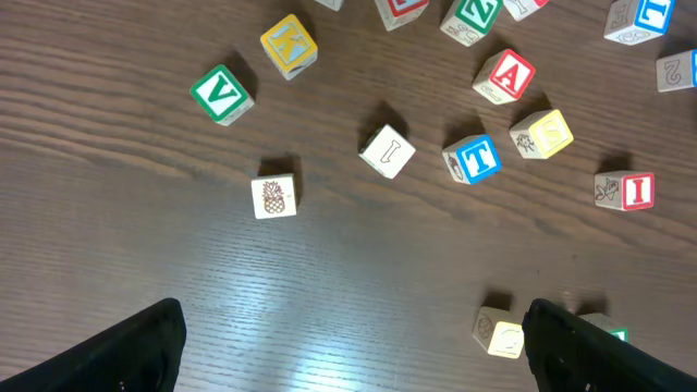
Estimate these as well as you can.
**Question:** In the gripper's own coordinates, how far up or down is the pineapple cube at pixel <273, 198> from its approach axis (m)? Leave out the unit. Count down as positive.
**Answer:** 0.044

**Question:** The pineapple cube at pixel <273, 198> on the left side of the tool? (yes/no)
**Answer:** yes

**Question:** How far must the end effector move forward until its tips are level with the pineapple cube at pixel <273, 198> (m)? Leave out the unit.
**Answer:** 0.163

